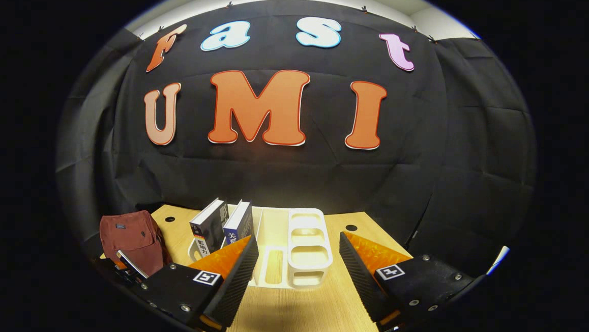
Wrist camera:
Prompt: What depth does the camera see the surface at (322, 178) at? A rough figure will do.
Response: approx. 63 cm

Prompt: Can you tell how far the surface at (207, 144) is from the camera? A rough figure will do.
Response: approx. 56 cm

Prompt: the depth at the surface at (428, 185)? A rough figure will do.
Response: approx. 66 cm

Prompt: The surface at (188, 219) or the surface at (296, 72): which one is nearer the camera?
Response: the surface at (296, 72)

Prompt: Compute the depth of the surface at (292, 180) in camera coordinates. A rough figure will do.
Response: approx. 63 cm

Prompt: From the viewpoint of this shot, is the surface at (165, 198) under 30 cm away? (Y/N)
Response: N

